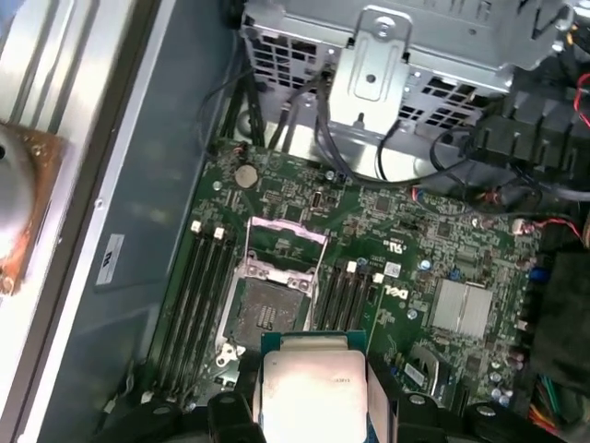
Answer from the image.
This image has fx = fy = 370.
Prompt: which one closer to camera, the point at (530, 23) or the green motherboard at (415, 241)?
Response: The point at (530, 23)

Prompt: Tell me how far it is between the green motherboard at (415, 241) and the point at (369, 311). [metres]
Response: 0.076 metres

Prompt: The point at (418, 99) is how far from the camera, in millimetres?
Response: 294 millimetres

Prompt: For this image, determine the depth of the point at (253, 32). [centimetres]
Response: 26.4 centimetres

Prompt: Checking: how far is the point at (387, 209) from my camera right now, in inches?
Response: 12.7 inches

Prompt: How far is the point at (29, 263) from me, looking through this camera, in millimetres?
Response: 340 millimetres

